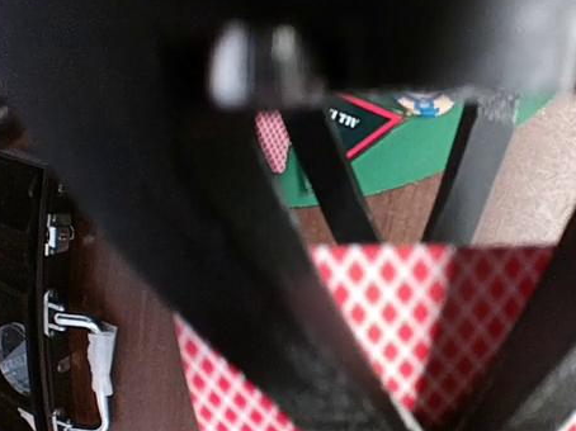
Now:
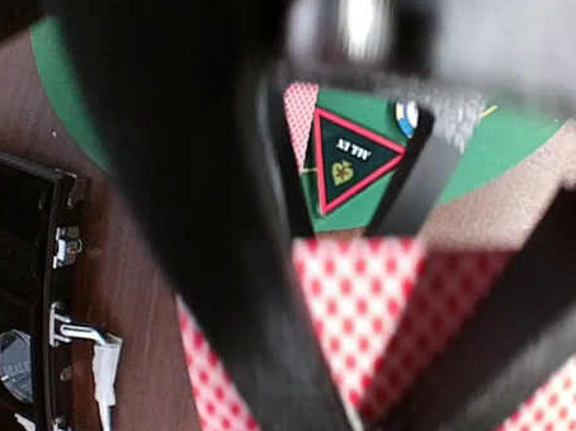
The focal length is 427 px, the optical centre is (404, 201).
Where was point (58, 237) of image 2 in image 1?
[49, 224]
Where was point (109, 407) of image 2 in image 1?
[107, 397]
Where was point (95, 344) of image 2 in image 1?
[90, 332]
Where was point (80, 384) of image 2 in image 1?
[78, 375]
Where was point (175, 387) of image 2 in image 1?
[172, 375]
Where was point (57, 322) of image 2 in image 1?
[51, 311]
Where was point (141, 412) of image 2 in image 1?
[139, 402]
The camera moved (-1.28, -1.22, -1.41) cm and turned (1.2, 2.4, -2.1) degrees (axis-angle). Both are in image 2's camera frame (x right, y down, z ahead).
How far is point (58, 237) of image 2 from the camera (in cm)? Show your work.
Same point in image 1: (49, 224)
Lens distortion: too large to triangulate
Estimated depth ≈ 20.7 cm
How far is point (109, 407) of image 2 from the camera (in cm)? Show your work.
Same point in image 1: (107, 397)
Lens distortion: too large to triangulate
Estimated depth ≈ 23.4 cm
